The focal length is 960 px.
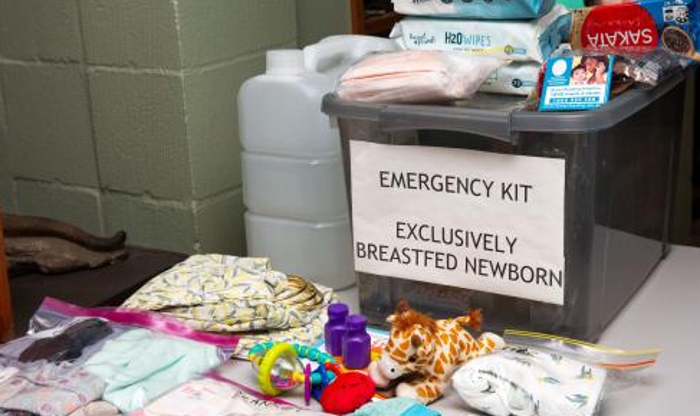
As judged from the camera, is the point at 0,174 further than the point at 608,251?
Yes

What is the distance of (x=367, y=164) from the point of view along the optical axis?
1327 mm

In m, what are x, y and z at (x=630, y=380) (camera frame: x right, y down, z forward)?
(0.35, 0.21, 1.20)

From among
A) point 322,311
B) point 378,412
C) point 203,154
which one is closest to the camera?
point 378,412

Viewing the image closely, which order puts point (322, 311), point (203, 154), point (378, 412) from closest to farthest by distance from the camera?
point (378, 412), point (322, 311), point (203, 154)

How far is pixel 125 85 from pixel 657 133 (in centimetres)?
96

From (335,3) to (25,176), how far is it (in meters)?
0.73

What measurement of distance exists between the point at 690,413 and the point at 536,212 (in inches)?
11.7

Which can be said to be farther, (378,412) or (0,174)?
(0,174)

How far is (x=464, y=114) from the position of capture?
121cm

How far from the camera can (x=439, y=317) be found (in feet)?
4.41

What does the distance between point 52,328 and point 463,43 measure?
710mm

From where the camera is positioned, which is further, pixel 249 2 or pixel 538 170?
pixel 249 2

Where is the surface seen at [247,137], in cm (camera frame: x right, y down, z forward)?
(-17, -12, 159)

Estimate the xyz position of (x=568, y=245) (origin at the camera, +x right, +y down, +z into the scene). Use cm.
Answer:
(28, 5, 122)

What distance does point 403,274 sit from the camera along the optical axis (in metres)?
1.35

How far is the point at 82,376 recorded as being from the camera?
47.2 inches

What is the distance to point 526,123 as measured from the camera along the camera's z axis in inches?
46.3

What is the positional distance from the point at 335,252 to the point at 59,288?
46 cm

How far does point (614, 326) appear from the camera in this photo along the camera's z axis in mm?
1354

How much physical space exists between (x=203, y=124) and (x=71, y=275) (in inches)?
14.2

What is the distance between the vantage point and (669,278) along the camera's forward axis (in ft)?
4.96

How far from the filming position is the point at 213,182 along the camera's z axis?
71.5 inches
